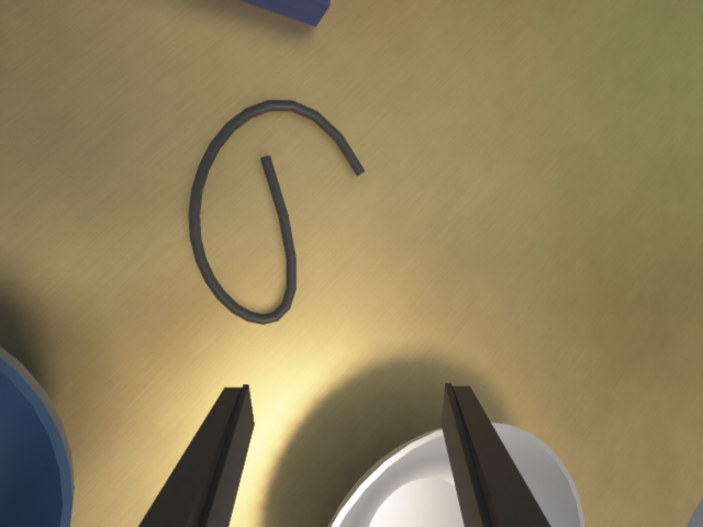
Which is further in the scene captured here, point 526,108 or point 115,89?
point 526,108

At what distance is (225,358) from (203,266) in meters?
0.048

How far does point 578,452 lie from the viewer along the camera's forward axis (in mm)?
318

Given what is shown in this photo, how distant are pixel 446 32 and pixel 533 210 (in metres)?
0.122

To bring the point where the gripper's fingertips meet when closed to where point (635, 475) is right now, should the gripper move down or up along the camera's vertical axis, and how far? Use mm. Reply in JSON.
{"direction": "down", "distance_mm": 120}

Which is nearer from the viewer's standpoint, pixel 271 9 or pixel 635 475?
pixel 271 9

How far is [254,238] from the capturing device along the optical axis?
0.230 m

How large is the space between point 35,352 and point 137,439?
0.196ft

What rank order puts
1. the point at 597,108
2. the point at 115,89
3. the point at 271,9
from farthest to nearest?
the point at 597,108 → the point at 271,9 → the point at 115,89

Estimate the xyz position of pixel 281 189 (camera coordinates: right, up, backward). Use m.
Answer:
(-0.036, 0.038, -0.234)

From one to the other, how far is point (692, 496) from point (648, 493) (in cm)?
5.4

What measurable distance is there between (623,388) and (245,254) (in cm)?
28.9

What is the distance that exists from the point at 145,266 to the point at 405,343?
0.145 m

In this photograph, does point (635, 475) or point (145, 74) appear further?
point (635, 475)

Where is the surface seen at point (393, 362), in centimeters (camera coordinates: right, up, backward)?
(2.4, -5.7, -26.2)

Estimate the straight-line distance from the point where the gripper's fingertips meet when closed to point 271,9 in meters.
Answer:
0.195

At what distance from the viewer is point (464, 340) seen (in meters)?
0.279

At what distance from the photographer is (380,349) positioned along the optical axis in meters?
0.258

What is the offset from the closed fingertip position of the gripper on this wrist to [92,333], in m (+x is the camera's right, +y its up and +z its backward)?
(-0.116, 0.008, -0.077)

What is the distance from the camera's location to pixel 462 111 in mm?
271

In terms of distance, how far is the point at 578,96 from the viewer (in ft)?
0.996

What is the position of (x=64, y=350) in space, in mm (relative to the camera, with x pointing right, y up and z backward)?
(-128, -39, -202)

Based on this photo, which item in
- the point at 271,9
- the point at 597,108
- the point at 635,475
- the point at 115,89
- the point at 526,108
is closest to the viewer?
the point at 115,89

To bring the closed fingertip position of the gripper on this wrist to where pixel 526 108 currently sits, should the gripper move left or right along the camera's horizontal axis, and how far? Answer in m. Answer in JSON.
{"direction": "right", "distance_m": 0.113}

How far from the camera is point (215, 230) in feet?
0.731

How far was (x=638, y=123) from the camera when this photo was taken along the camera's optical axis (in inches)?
12.81

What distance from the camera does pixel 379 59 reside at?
250 mm
